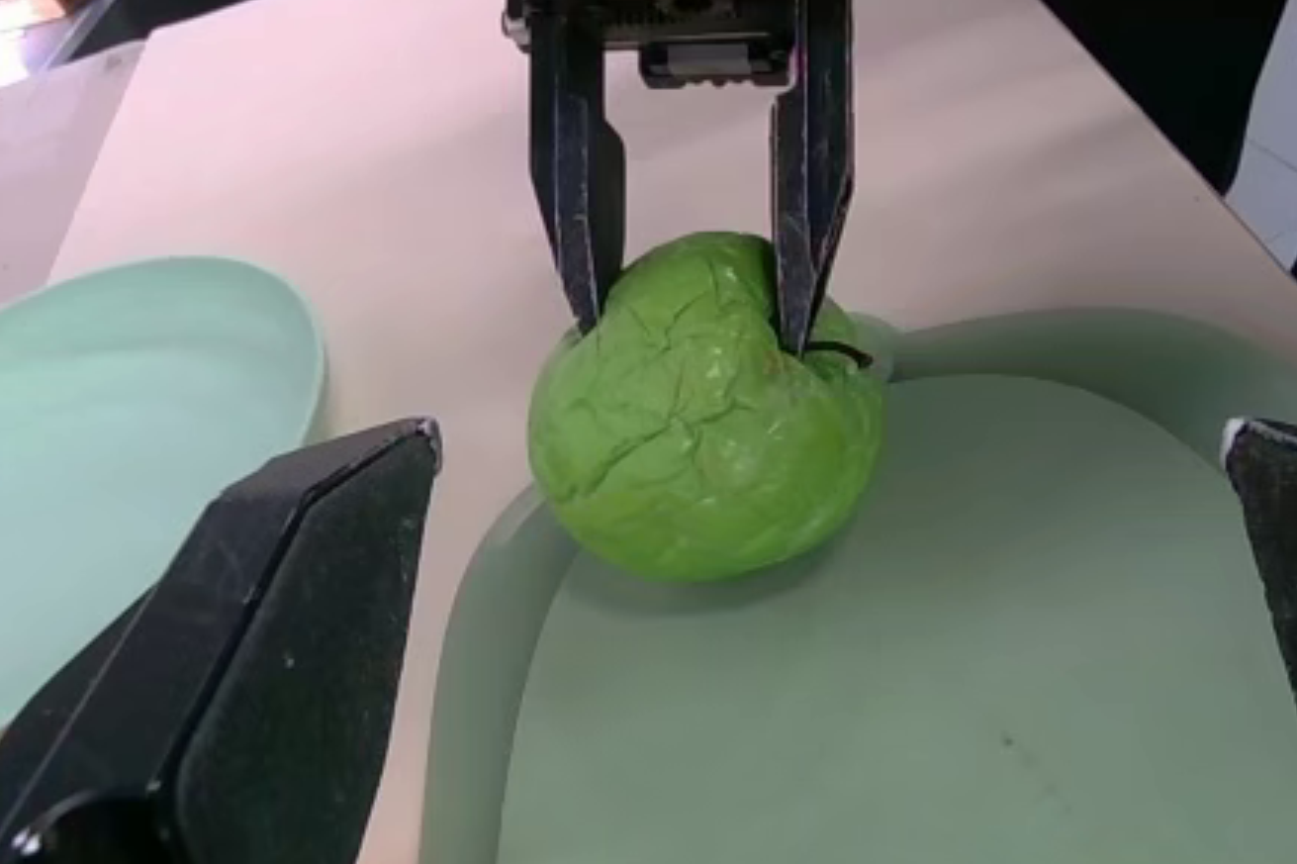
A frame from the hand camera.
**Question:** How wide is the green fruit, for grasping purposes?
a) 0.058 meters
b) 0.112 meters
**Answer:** a) 0.058 meters

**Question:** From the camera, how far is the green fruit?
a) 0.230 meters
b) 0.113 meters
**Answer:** a) 0.230 meters

